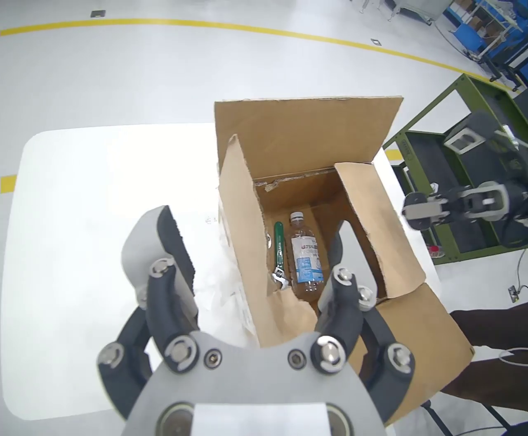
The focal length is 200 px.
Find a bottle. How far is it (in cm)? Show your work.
Location: (303, 254)
Edge pixels: (296, 211), (310, 301)
Size in pixels = √((310 - 296)² + (301 - 211)²) = 91 px
Real size ≈ 18.9 cm
Depth = focal length × real size / size in pixels = 200 × 18.9 / 91 = 41.5 cm
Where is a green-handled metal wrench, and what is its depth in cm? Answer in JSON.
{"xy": [279, 276], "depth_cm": 43.0}
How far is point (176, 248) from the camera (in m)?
0.096
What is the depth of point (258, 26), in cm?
175.3
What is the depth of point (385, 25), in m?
2.481
